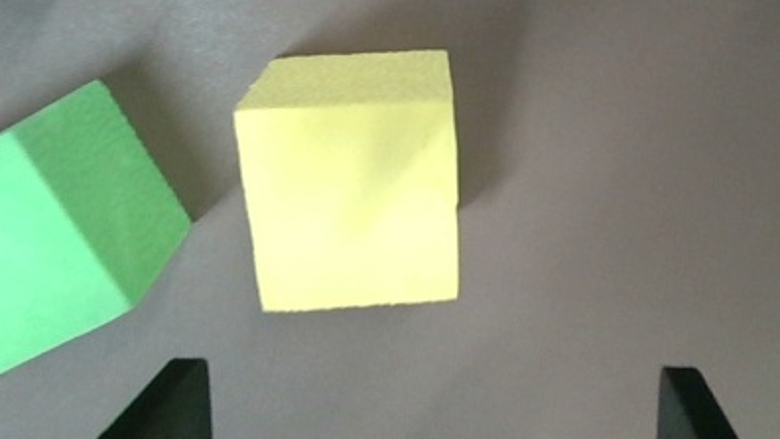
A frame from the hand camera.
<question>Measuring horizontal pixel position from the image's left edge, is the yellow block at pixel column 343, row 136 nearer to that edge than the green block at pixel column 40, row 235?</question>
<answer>no</answer>
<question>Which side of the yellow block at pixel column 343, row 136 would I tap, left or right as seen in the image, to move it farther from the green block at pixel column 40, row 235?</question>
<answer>left</answer>
